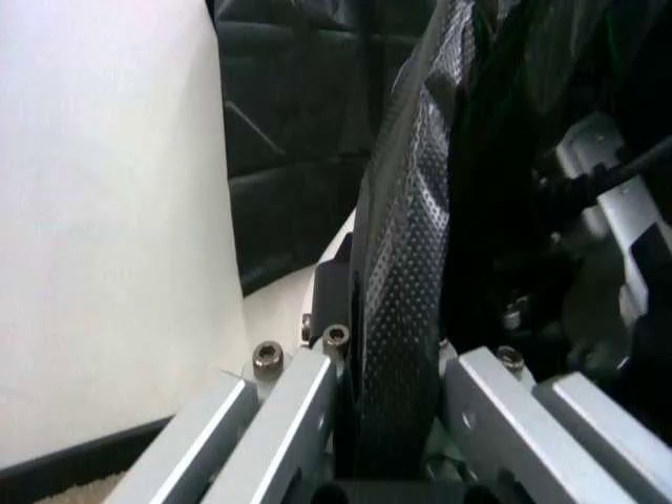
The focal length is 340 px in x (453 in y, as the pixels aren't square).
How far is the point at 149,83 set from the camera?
36.4 centimetres

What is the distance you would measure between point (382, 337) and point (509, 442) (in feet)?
0.10

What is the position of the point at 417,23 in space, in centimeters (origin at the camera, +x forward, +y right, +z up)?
(42.3, 10.6, 21.7)

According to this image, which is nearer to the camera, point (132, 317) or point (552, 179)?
point (552, 179)

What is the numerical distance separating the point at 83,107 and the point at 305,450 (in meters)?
0.40

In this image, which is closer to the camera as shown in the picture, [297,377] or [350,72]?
[297,377]

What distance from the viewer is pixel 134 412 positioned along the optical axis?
0.46 m

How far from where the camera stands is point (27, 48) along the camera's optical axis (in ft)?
1.04

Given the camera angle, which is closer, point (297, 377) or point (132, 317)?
point (297, 377)

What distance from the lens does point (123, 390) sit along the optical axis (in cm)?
44.1

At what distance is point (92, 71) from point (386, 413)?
401 mm

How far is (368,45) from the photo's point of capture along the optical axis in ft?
1.39

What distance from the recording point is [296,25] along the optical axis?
14.96 inches

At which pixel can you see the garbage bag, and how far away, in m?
[405,273], 0.080 m

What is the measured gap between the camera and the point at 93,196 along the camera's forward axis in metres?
0.37

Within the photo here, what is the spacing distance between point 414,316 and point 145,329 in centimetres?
44.1

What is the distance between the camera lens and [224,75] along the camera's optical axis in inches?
13.88

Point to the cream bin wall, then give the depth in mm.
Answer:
(105, 211), 379 mm

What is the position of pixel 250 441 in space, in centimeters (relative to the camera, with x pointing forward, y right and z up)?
(6.6, -1.6, -2.7)
